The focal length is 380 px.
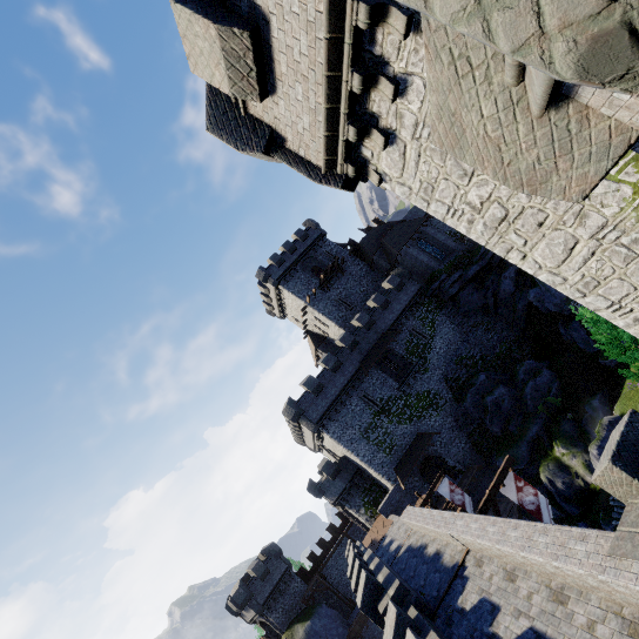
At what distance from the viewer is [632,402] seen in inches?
918

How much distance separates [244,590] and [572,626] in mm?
40606

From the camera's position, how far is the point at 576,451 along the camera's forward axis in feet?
88.8

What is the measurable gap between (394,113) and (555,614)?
1181 centimetres

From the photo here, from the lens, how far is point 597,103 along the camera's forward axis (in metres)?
3.16

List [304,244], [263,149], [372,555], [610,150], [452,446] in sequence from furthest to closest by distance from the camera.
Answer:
[304,244]
[452,446]
[372,555]
[263,149]
[610,150]

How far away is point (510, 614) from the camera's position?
32.1ft

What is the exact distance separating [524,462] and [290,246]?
36.7 meters

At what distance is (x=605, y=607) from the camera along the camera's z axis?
7.29m

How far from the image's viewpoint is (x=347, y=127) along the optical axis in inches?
301

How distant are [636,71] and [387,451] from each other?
37.0 m

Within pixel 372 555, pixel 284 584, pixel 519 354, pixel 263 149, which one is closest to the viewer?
pixel 263 149

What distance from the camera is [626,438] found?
710 centimetres

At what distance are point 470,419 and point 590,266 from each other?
3258 centimetres

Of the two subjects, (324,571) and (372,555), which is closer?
(372,555)

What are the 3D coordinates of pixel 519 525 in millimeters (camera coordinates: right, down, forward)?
(5837, 6008, 10281)

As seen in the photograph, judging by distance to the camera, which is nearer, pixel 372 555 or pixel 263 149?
pixel 263 149

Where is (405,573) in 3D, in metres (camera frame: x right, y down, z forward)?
(4.71, 13.83, 19.34)

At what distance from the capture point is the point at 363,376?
38445 mm

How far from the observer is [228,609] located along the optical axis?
4194 centimetres

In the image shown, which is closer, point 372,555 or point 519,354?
point 372,555

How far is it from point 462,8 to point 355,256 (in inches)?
2006

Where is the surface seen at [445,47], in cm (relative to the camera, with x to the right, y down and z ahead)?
(123, -261, 375)
